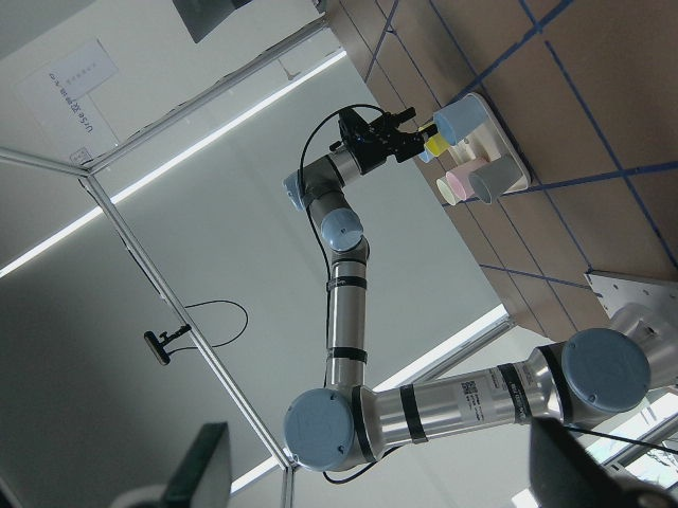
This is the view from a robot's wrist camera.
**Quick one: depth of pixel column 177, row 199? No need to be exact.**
About 2.6 m

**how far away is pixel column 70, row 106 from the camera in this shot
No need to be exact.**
About 2.5 m

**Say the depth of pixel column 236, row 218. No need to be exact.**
About 2.6 m

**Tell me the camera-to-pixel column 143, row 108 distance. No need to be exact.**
About 2.5 m

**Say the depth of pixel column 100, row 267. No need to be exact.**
About 2.5 m

